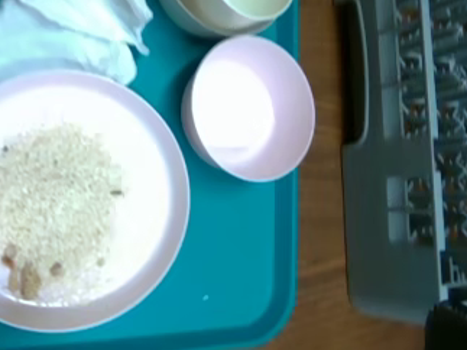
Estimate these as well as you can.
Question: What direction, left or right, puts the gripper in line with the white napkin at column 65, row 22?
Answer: Left.

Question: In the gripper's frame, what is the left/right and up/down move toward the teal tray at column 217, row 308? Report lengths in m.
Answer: Right: 0.012 metres, then down: 0.228 metres.

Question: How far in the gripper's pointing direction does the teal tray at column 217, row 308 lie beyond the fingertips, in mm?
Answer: Around 234 millimetres.

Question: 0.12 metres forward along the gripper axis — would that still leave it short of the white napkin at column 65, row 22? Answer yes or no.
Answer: Yes.

